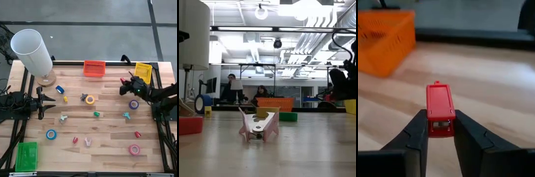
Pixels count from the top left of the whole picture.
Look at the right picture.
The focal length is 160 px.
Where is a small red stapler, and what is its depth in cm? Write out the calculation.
Location: (440, 109)
Opposite edges: (426, 110), (454, 107)
Size in pixels = sqrt((454 - 426)^2 + (110 - 107)^2) = 28 px
True size: about 1.7 cm
Depth = focal length * true size / size in pixels = 160 * 1.7 / 28 = 9.7 cm
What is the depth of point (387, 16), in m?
0.280
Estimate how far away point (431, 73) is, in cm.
23.3
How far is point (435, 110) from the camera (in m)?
0.097
